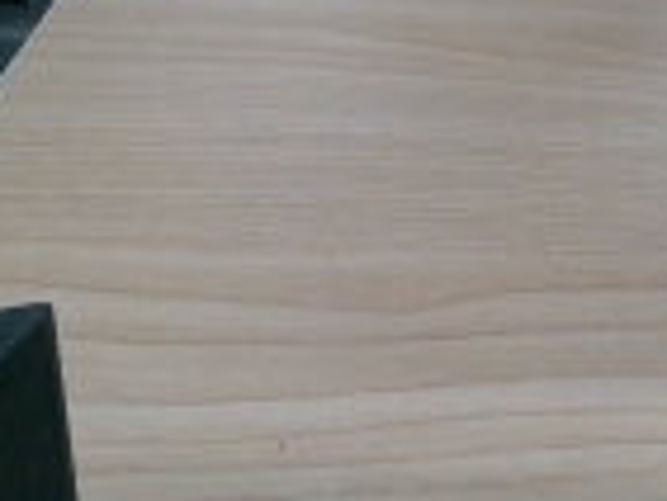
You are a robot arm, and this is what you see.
Going by depth from the camera, is the spot at <451, 229> the nearer one relative to the spot at <125, 30>?
yes
Please report the distance between the lens and the spot at <248, 229>.
266 millimetres
Looking at this photo, what's the depth of the spot at <390, 319>?
236 millimetres
From where this photo was taken, how far away is the spot at <87, 224>?
271 millimetres
